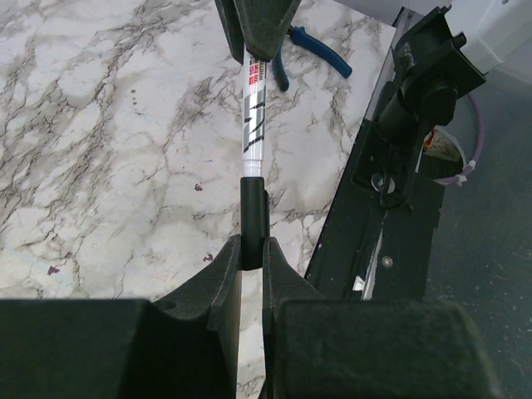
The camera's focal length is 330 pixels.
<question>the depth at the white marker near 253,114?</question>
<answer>0.142 m</answer>
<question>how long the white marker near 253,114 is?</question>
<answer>0.051 m</answer>
